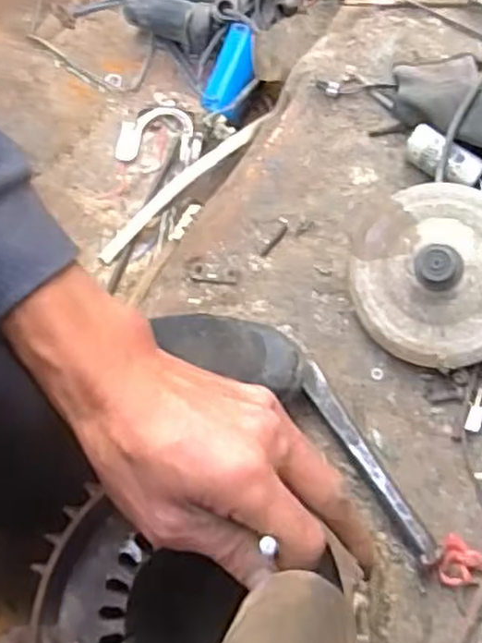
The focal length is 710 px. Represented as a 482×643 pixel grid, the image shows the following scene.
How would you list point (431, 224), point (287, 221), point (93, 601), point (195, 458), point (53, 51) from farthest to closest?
point (53, 51) > point (287, 221) > point (431, 224) > point (93, 601) > point (195, 458)

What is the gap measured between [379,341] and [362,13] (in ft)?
1.159

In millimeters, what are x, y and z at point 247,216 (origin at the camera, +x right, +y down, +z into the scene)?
(6, -96, 640)

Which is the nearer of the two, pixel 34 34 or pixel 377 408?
pixel 377 408

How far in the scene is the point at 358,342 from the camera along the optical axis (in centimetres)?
58.4

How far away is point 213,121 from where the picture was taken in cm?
77.7

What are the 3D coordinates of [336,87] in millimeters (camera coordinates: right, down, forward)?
(92, -225, 654)

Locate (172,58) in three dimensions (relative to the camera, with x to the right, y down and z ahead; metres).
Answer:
(-0.089, -0.332, 0.865)

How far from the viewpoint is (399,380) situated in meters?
0.573

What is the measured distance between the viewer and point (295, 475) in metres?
0.363

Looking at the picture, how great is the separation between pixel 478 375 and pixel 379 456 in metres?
0.099

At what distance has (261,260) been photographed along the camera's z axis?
2.038 feet

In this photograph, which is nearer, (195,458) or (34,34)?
(195,458)

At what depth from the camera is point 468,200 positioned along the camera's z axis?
55.9 cm

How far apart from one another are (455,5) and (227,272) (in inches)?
14.12

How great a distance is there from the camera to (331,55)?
2.210ft

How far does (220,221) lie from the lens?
645mm

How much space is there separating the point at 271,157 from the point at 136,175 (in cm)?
22.3

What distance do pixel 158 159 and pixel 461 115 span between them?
385 mm

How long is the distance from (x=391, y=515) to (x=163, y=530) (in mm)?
241

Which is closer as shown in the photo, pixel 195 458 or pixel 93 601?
pixel 195 458

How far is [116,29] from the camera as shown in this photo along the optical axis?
0.883m

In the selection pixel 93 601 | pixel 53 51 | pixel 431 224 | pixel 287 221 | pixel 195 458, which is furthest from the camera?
pixel 53 51
